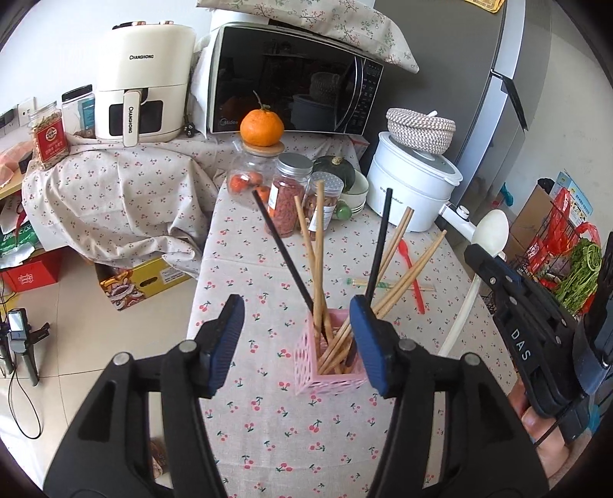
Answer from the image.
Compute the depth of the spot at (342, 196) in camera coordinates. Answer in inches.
17.6 inches
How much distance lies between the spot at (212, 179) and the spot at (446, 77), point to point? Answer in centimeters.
75.4 centimeters
